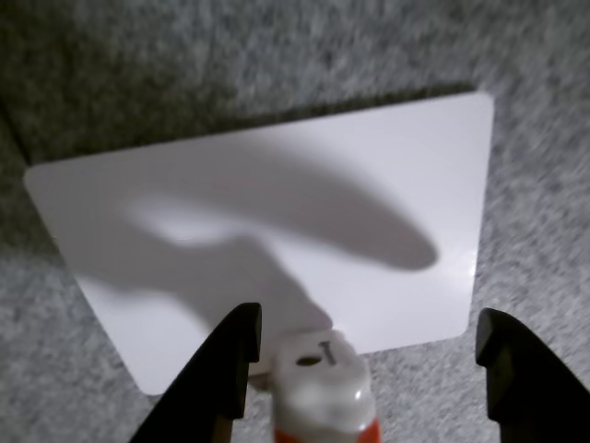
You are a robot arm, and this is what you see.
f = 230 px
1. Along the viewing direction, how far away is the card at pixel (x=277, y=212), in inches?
~3.8 inches.
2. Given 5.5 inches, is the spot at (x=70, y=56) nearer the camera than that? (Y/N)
Y.
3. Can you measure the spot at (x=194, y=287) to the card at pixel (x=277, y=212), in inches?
~2.2 inches.
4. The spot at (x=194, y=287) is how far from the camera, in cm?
~10.9 centimeters.
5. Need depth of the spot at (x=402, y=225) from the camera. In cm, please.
~10.0 centimeters.
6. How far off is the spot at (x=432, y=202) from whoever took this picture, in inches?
~3.8 inches.
